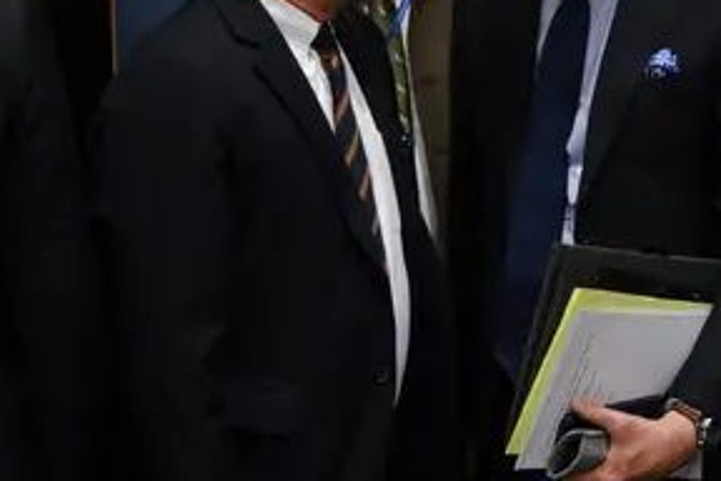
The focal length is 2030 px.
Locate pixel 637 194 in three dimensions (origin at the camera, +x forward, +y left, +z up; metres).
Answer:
(2.52, -0.35, 0.06)

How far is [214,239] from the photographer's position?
2382mm

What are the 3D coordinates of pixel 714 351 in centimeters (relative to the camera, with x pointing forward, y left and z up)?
(249, -44, -14)

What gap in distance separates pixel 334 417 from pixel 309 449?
50mm

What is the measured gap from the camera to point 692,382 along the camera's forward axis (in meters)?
2.49

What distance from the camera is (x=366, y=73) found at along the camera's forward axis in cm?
265

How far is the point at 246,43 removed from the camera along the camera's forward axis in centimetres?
247

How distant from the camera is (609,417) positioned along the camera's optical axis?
8.02 feet

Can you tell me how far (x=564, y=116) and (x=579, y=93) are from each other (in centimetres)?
3

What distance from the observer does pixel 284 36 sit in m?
2.52

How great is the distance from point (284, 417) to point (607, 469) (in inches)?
15.6

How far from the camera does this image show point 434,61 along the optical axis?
3.12 metres

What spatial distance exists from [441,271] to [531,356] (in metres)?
0.23

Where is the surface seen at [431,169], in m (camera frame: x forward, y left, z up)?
(3.07, -0.11, 0.11)

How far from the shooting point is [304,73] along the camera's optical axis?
8.18ft

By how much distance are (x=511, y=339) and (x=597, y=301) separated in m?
0.27

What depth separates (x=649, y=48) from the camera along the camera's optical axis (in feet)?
8.27

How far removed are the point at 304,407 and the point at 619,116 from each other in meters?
0.53
